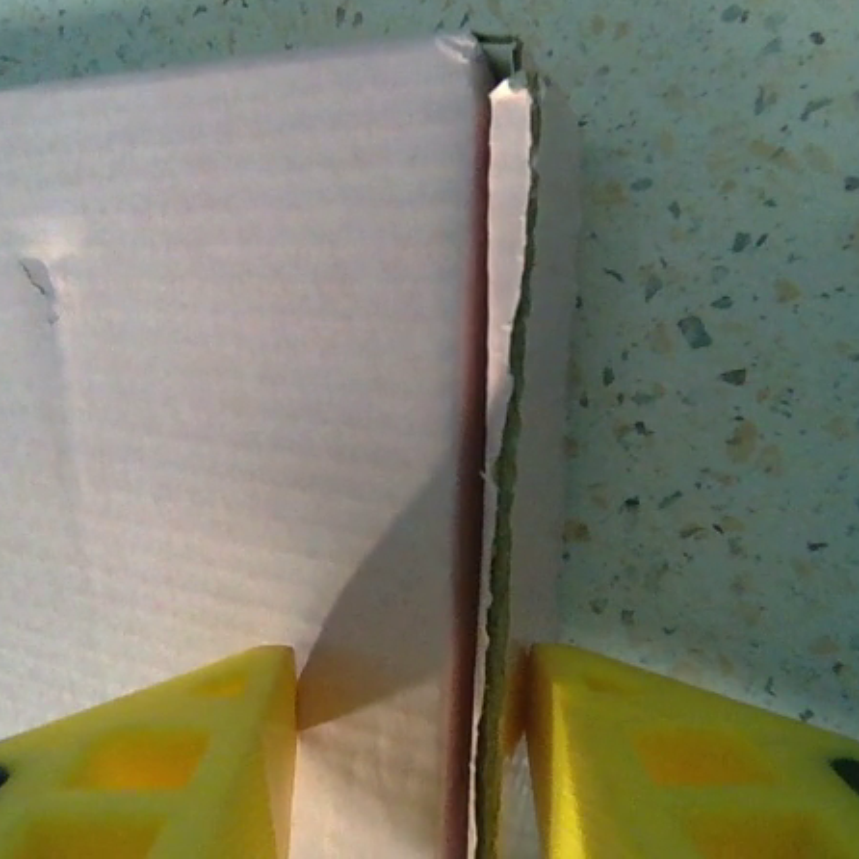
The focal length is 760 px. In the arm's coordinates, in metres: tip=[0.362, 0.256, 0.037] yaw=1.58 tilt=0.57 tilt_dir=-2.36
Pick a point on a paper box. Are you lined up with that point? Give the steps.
Paper box: at (160, 359)
Spot straight below the gripper: (412, 684)
Gap right in the picture ≈ -0.036 m
Gap up in the picture ≈ 0.040 m
Picture right, in the arm's axes = (cos(yaw), sin(yaw)) = (cos(1.58), sin(1.58)) = (-0.009, 1.000)
Picture up, in the arm's axes = (-sin(yaw), cos(yaw)) = (-1.000, -0.009)
Move = gap right * picture right + gap up * picture up = -0.036 * (-0.009, 1.000) + 0.040 * (-1.000, -0.009) = (-0.040, -0.036) m
Target = tip + move = (0.362, 0.256) + (-0.040, -0.036) = (0.322, 0.220) m
Distance to move = sqrt((-0.040)^2 + (-0.036)^2) = 0.054 m
Lined up (within 0.02 m)? 0.054 >= 0.02, so no
